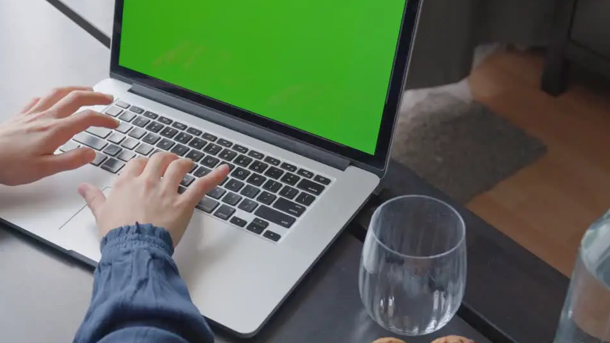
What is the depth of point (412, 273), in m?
0.67
